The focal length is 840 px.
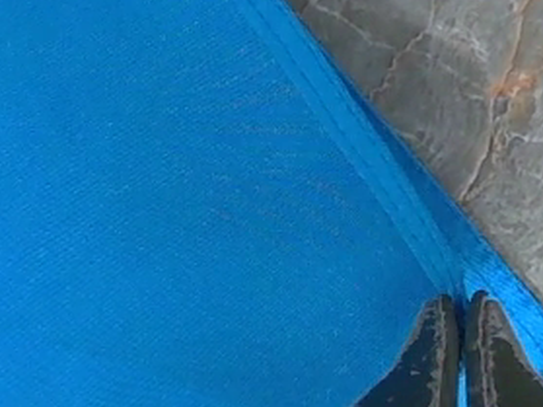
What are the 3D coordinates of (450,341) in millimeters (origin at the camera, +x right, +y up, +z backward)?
(25, -20, -117)

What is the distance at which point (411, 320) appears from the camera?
0.591 feet

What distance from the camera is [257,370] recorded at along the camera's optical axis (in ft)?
0.630

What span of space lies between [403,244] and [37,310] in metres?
0.084

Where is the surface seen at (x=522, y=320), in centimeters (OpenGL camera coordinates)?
(5.7, -2.7, -18.6)

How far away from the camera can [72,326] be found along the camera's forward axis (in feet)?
0.668

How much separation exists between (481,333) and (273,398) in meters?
0.084

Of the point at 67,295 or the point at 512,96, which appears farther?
the point at 67,295

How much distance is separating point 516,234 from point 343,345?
0.046 m

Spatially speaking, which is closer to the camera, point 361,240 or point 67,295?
point 361,240

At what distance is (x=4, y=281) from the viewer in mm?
206

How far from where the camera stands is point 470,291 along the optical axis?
182 mm

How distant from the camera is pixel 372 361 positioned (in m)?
0.184

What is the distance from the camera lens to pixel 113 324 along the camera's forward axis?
200 millimetres

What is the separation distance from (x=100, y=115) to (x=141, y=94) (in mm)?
10

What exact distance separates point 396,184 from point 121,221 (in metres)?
0.060

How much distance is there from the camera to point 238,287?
19.0 cm

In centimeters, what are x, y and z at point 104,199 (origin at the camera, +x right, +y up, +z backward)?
(-3.4, 0.1, -19.6)

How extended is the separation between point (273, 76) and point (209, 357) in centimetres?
6.4

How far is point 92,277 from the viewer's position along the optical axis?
200 millimetres
